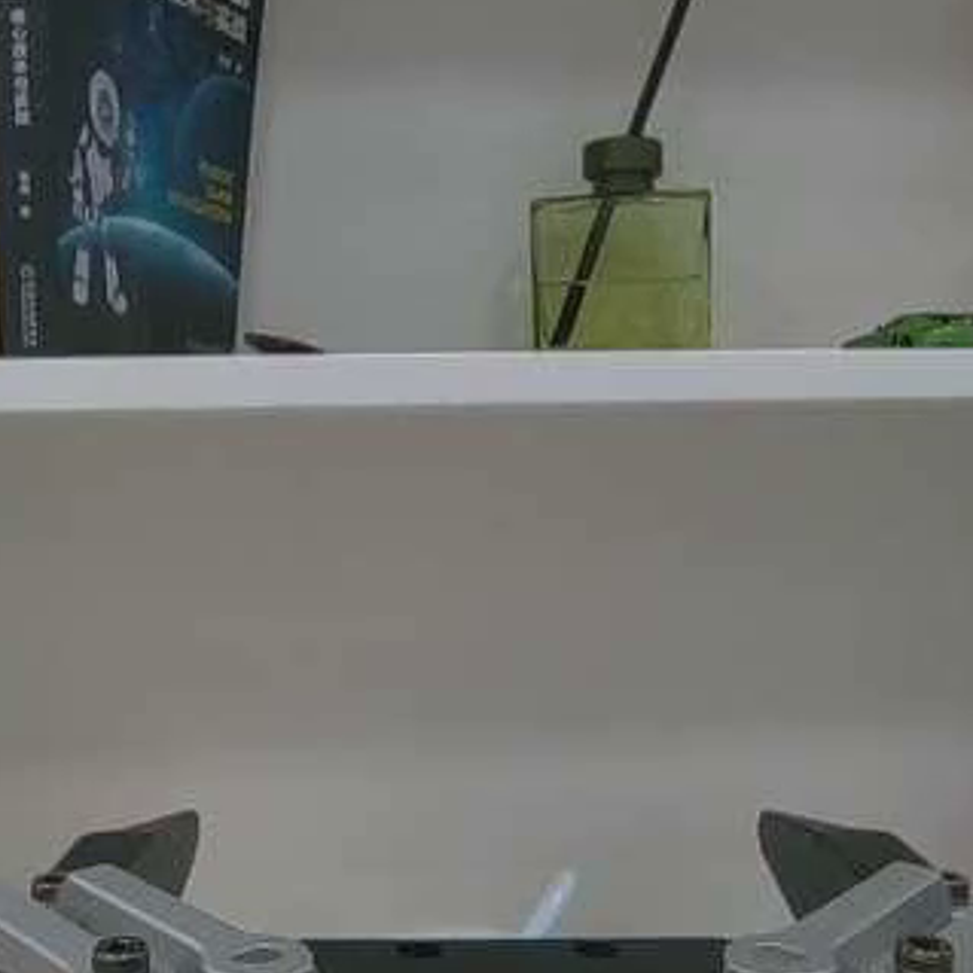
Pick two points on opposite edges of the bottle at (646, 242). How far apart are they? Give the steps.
Real size ≈ 8.7 cm
Edges: (531, 244), (708, 241)
Size in pixels = √((708 − 531)² + (244 − 241)²) = 177 px
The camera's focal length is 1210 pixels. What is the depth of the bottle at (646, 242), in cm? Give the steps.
Depth = focal length × real size / size in pixels = 1210 × 8.7 / 177 = 59.5 cm
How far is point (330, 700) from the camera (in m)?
0.673
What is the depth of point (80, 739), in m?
0.664
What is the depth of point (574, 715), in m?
0.686
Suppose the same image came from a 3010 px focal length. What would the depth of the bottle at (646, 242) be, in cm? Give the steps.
Depth = focal length × real size / size in pixels = 3010 × 8.7 / 177 = 147.9 cm
